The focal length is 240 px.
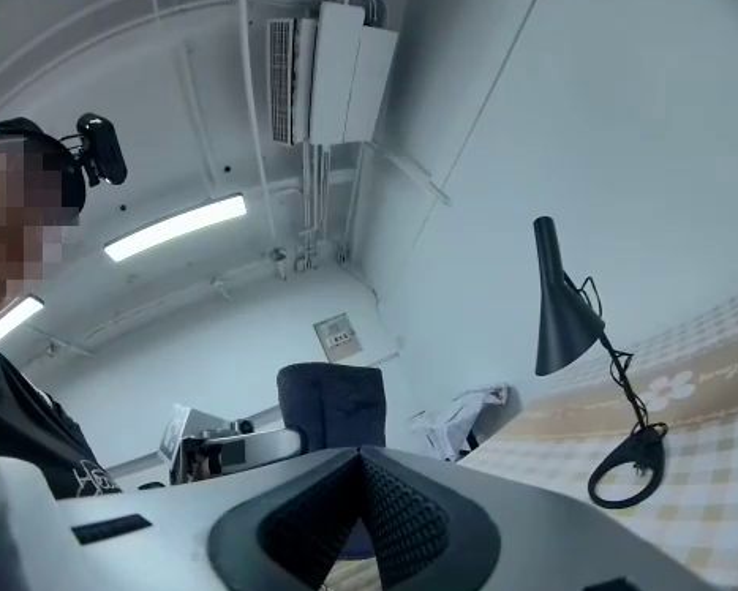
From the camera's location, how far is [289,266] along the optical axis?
3.252 metres

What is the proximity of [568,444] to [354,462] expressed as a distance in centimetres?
71.6

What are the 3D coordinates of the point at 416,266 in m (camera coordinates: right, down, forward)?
(0.449, -0.282, 2.261)

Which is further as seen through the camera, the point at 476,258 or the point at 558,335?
the point at 476,258

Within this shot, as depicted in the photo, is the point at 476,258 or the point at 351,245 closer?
the point at 476,258

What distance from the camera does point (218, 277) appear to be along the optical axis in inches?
103.57

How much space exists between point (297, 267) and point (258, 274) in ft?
1.804

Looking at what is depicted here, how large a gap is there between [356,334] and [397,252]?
1214 mm

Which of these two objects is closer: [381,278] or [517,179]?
[517,179]

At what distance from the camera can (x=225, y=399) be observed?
2369mm

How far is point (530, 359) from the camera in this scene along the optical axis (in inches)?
53.05

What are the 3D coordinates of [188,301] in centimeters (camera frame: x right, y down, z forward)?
(-236.7, 1.0, 269.5)

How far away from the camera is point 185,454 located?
0.152 meters

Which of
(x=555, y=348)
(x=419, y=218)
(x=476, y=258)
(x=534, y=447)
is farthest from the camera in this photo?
(x=419, y=218)

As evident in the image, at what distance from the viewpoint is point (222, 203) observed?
1670 millimetres

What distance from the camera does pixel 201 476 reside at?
14.6 centimetres

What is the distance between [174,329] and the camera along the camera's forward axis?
102.32 inches

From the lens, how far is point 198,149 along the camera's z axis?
1.714 metres

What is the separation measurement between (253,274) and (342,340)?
1.485m

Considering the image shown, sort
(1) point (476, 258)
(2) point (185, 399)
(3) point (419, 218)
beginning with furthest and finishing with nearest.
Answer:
(2) point (185, 399), (3) point (419, 218), (1) point (476, 258)

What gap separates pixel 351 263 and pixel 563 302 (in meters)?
3.302

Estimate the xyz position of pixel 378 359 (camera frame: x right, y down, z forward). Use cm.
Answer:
(12.4, 81.2, 294.8)

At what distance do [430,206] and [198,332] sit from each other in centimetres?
302.9
